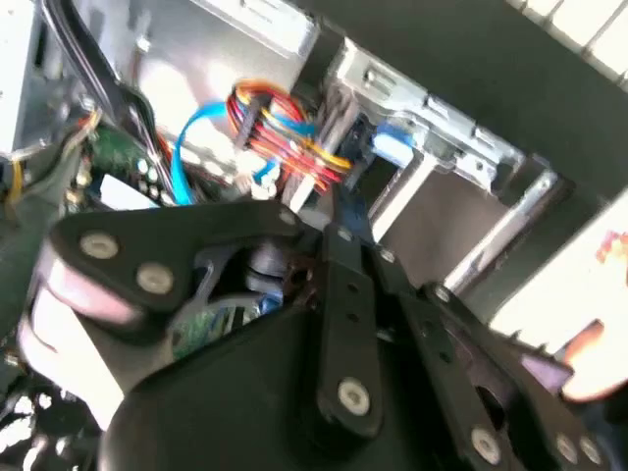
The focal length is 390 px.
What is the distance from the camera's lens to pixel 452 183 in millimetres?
258

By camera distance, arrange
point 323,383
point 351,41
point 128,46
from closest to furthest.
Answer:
point 323,383 < point 351,41 < point 128,46

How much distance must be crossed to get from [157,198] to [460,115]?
260mm

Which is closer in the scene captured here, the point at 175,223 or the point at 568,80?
the point at 175,223

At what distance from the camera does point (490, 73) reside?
0.424 ft

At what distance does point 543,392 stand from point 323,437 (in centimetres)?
6.4

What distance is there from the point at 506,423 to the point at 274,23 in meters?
0.133

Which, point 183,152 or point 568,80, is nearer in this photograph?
point 568,80

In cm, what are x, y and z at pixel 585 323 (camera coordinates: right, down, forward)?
(29.8, 9.9, 41.9)

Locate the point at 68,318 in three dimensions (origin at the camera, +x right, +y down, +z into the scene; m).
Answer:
(-0.044, 0.015, 0.069)

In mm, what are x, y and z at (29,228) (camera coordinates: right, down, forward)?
(-232, -4, 315)

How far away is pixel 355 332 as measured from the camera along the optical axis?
7.8 centimetres

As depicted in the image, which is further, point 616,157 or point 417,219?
point 417,219

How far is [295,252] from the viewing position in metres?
0.113

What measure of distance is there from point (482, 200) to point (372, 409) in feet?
0.578

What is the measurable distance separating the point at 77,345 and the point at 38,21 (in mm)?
129

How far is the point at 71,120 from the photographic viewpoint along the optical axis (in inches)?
10.36

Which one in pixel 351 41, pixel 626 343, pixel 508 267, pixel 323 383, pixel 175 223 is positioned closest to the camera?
pixel 323 383

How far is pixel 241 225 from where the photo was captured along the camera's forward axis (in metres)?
0.099

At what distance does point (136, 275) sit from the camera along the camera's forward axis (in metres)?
0.070

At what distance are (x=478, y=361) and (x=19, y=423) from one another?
1.274ft

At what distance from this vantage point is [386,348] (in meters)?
0.090

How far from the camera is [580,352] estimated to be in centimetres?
44.3
